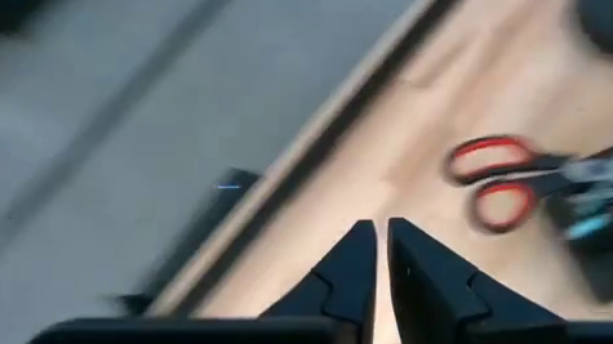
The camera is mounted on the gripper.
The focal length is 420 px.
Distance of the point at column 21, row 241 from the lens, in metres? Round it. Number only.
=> 1.89
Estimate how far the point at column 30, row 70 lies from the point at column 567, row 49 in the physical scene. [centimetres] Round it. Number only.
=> 261
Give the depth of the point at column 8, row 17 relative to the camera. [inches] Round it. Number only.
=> 91
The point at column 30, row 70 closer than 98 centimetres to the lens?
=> no
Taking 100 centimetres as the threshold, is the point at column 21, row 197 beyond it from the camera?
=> yes
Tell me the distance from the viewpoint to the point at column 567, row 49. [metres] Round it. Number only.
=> 0.44
